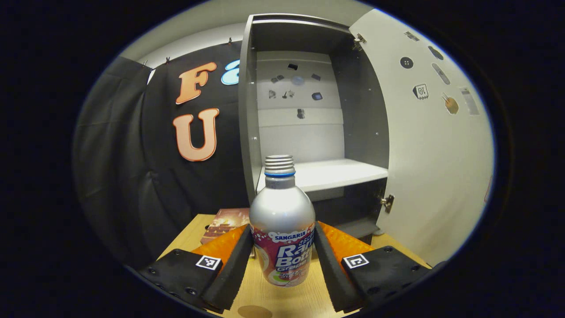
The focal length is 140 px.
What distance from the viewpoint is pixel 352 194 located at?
20.22 inches

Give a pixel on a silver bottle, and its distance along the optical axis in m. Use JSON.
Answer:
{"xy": [282, 220], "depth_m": 0.101}

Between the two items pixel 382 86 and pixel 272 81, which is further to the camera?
pixel 272 81

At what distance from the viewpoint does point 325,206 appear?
1.730 feet

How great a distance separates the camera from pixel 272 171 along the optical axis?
0.115m

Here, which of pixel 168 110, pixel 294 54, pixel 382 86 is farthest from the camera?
pixel 168 110

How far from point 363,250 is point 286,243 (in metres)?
0.064

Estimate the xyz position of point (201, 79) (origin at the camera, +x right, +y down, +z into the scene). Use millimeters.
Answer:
(-529, -613, 672)

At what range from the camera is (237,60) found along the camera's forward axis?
69.1cm

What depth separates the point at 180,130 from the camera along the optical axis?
2.294 feet

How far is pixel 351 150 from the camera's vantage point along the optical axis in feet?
1.735

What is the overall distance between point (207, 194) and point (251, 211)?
809mm

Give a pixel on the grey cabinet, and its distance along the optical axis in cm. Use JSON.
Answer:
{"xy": [247, 132], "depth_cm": 24.8}

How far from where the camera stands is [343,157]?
0.595m

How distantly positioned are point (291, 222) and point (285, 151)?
0.482 m

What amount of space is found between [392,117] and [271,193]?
0.377m

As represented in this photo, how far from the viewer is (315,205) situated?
21.37 inches

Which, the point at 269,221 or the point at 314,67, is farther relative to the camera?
the point at 314,67

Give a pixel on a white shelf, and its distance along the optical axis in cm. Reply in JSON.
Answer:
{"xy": [326, 174], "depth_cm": 36.3}

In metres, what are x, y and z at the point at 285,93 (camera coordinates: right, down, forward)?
(0.021, -0.334, 0.546)

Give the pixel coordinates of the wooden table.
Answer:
(282, 300)

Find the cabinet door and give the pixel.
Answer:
(432,145)
